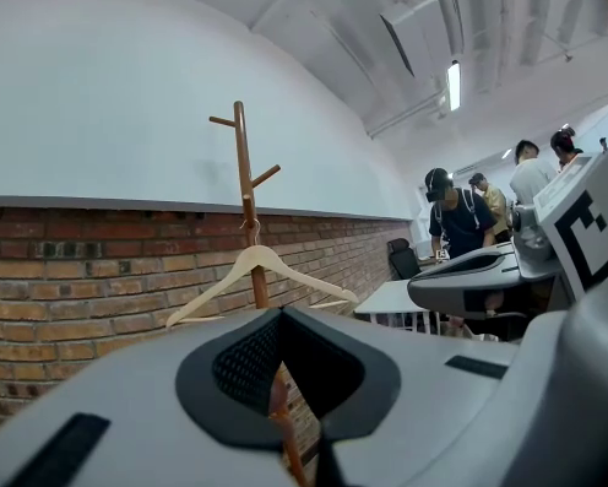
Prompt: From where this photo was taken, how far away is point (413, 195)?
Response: About 150.2 in from the camera.

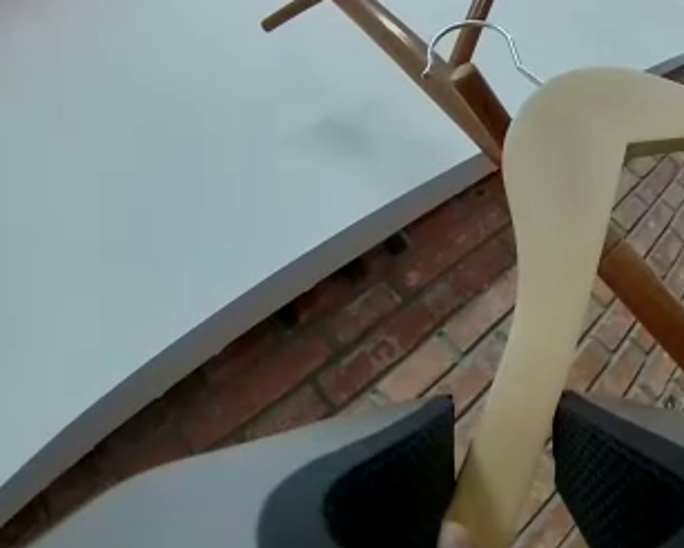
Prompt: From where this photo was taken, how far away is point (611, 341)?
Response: About 16.3 in from the camera.

